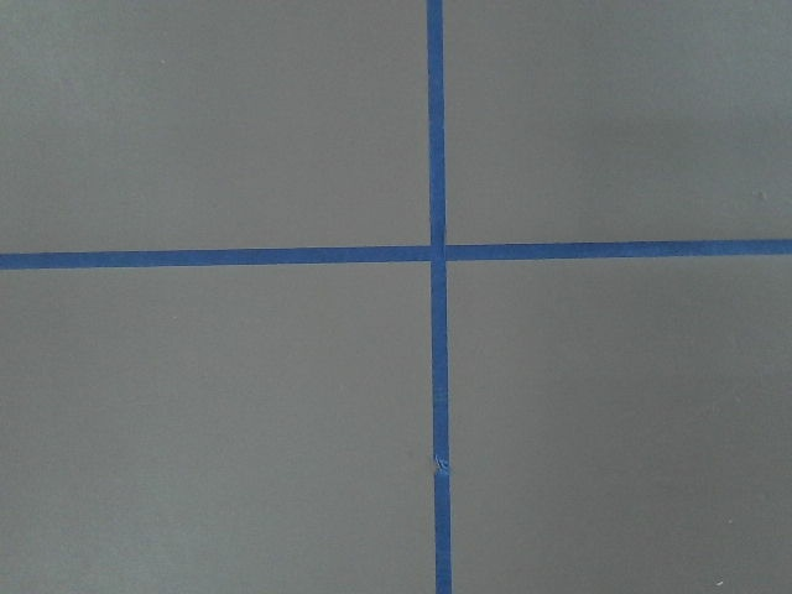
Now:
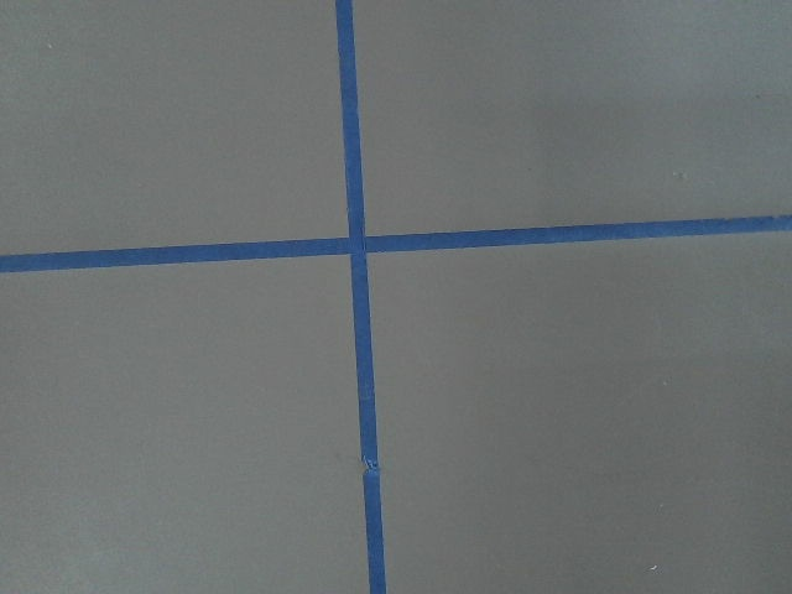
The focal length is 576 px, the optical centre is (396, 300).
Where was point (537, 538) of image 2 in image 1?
[603, 548]
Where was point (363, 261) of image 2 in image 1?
[442, 269]
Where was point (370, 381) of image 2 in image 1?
[445, 384]
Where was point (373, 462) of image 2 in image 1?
[444, 462]
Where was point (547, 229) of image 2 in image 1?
[624, 244]
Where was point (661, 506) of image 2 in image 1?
[729, 524]
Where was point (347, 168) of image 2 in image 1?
[431, 179]
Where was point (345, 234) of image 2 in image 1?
[427, 242]
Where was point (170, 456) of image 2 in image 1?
[253, 445]
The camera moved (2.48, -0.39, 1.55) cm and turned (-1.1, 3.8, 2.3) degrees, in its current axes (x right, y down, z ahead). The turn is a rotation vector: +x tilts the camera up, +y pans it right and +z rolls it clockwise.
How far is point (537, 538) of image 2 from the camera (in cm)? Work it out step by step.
Same point in image 1: (603, 548)
Lens distortion: small
Without the rotation = (603, 548) rotated by (1.1, -3.8, -2.3) degrees = (569, 522)
Parallax in x = 569 - 537 = 32 px
Pixels from centre = 569 - 396 = 173 px
Depth = (focal length * move right - pixels from centre * move ahead) / parallax = (576 * 2.48 - 173 * 1.55) / 32 = (1428.48 - 268.15) / 32 = 1160.33 / 32 = 36.3 cm
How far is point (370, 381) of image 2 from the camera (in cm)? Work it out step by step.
Same point in image 1: (445, 384)
Lens distortion: small
Without the rotation = (445, 384) rotated by (1.1, -3.8, -2.3) degrees = (410, 371)
Parallax in x = 410 - 370 = 40 px
Pixels from centre = 410 - 396 = 14 px
Depth = (focal length * move right - pixels from centre * move ahead) / parallax = (576 * 2.48 - 14 * 1.55) / 40 = (1428.48 - 21.7) / 40 = 1406.78 / 40 = 35.2 cm
